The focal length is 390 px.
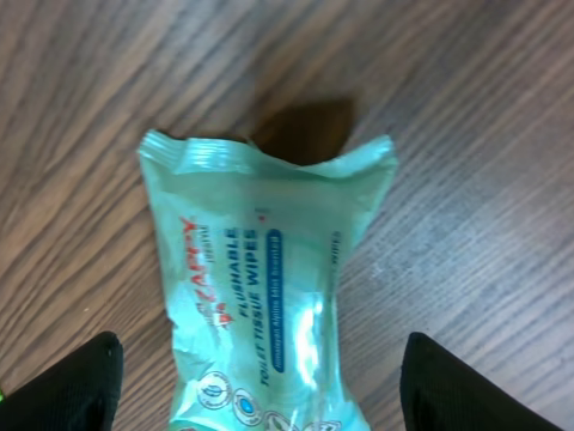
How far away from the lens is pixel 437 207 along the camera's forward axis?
0.15m

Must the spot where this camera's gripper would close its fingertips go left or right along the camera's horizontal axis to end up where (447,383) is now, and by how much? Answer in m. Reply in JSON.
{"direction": "right", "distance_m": 0.038}

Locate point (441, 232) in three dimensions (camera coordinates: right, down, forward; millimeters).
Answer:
(60, 7, 156)

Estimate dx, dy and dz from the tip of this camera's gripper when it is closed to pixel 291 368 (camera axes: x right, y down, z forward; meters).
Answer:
(0.010, 0.016, 0.031)

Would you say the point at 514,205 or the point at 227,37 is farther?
the point at 514,205

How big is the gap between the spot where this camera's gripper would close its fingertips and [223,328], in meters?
0.04

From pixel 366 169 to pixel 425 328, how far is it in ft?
0.30

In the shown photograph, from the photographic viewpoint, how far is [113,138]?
0.14m

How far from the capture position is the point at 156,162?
12.9cm

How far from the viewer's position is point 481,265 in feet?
0.53

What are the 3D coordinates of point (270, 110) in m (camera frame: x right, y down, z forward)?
(-0.006, -0.036, 0.135)

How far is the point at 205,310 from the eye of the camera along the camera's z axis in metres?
0.14

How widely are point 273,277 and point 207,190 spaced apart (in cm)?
3.4

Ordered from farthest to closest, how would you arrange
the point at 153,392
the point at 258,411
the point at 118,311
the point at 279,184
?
the point at 153,392 > the point at 118,311 > the point at 258,411 > the point at 279,184

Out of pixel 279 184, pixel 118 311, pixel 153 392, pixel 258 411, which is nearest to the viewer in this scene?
pixel 279 184

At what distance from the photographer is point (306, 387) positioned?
0.13m

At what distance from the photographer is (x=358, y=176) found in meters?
0.12

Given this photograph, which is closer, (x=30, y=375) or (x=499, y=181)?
(x=499, y=181)

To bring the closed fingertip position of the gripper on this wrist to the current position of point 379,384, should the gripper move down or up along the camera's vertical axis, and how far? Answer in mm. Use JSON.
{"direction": "down", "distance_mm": 48}

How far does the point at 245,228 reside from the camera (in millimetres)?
115

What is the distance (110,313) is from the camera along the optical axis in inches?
6.74

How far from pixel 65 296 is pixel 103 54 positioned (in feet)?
0.35

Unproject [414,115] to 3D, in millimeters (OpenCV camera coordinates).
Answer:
(43, -34, 137)

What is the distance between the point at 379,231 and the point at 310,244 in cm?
5.2

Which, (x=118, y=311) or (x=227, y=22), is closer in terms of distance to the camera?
(x=227, y=22)

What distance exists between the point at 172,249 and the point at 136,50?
68mm

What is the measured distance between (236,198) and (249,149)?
17 mm
